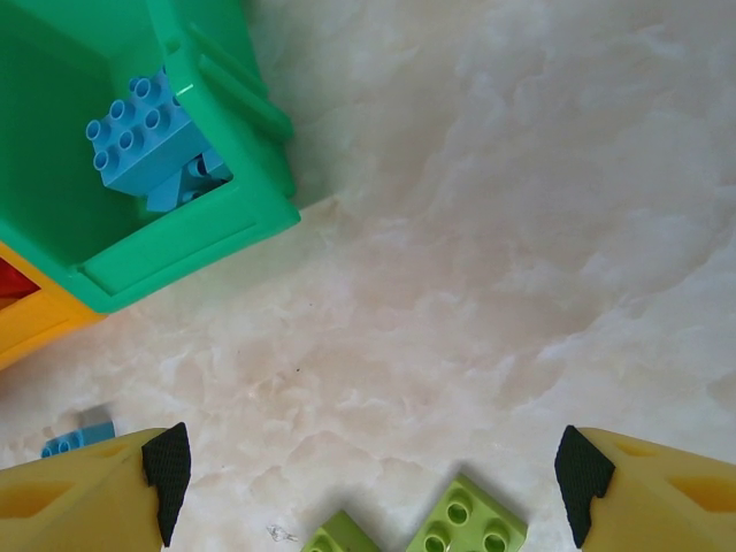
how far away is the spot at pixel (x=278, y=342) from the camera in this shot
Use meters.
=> 0.220
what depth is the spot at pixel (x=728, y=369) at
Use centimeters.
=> 14.9
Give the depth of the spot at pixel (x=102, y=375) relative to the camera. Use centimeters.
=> 26.7
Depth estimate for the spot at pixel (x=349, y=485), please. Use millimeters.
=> 200
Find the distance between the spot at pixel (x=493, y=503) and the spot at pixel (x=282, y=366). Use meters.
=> 0.110
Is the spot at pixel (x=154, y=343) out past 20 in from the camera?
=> no
